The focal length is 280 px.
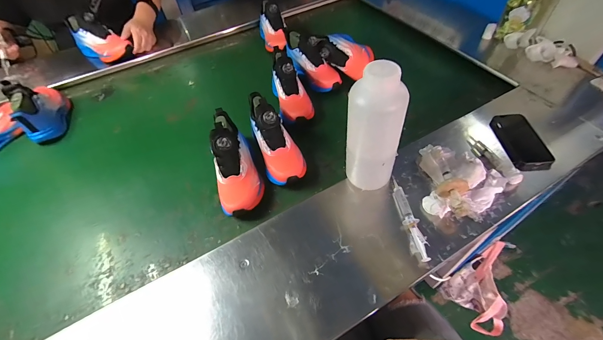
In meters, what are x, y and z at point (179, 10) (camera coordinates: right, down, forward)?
(-0.663, -0.872, 1.574)

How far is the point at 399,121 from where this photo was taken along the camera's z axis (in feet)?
1.477

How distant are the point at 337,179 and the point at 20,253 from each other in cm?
66.5

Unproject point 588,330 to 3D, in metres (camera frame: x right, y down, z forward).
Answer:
(1.044, 0.581, 0.969)

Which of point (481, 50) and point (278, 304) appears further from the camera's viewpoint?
point (481, 50)

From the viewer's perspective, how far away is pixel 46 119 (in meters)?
0.770

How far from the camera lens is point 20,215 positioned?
65.4cm

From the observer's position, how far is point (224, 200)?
566mm

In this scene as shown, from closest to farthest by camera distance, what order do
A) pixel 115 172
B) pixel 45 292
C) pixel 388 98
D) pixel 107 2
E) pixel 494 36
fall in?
pixel 388 98
pixel 45 292
pixel 115 172
pixel 494 36
pixel 107 2

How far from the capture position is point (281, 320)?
17.36 inches

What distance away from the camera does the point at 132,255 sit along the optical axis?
0.566m

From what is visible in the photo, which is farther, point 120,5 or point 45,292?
point 120,5

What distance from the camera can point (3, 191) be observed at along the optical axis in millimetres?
704

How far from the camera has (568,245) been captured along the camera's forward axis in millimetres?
1240

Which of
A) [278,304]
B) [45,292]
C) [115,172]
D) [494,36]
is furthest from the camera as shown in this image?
[494,36]

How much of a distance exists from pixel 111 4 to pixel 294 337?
128.8 centimetres

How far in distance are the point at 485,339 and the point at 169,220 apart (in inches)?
45.12

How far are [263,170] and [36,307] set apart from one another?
1.547 feet

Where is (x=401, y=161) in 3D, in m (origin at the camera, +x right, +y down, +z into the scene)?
(0.221, -0.019, 0.608)

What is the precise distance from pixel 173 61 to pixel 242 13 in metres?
0.547

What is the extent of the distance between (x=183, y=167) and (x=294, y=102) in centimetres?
31.8

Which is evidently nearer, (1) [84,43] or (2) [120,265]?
(2) [120,265]

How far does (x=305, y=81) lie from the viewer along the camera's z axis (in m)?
0.866
